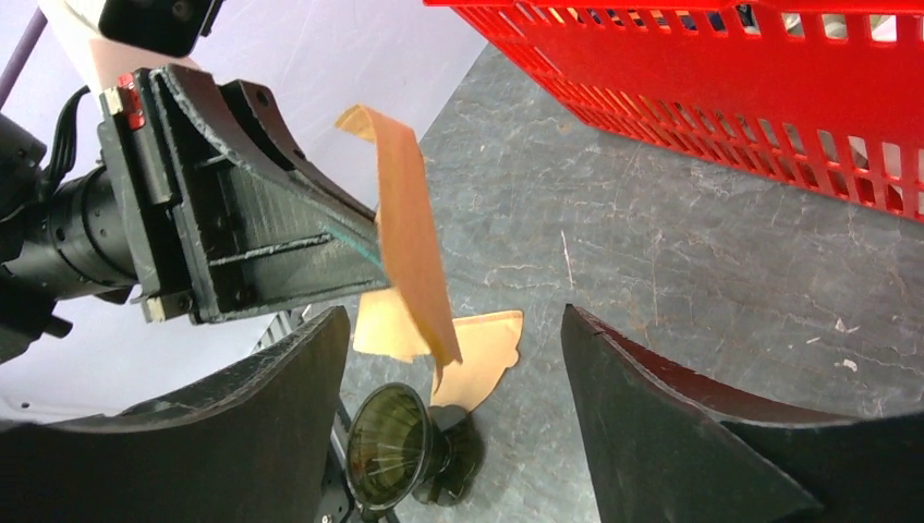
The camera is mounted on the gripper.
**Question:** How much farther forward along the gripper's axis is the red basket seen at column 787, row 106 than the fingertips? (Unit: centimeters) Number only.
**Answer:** 13.6

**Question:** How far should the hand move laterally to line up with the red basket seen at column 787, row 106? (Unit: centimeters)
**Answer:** right by 17.6

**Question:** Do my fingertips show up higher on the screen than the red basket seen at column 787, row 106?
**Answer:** no

